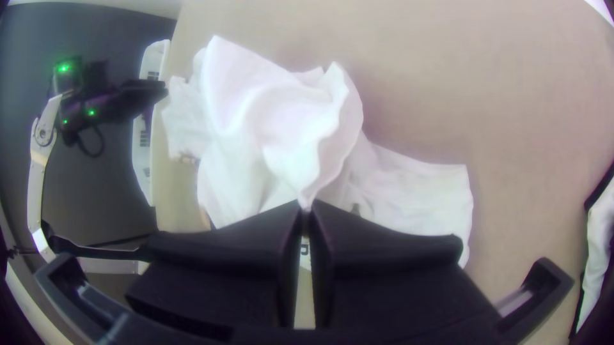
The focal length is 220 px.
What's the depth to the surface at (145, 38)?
40.5 inches

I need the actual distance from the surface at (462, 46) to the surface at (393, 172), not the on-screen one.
5.4 inches

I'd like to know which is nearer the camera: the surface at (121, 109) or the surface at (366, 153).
the surface at (366, 153)

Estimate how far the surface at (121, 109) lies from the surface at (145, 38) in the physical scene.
51.7 inches

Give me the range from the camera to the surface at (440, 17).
6.1 inches

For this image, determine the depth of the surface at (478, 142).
5.8 inches

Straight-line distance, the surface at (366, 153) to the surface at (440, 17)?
6.1 inches

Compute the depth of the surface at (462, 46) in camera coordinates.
5.8 inches

